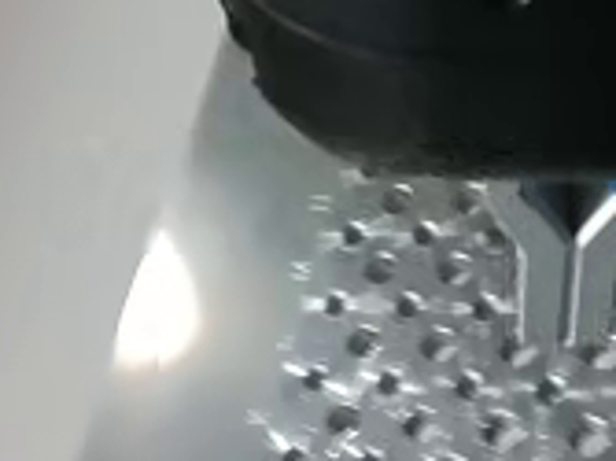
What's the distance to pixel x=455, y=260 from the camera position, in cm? 27.6 centimetres
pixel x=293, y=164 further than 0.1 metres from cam yes
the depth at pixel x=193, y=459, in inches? 11.1 inches
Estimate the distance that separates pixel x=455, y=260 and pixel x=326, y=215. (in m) 0.041 metres
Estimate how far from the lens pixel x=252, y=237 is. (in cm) 30.9 centimetres
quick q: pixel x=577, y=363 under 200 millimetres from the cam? no
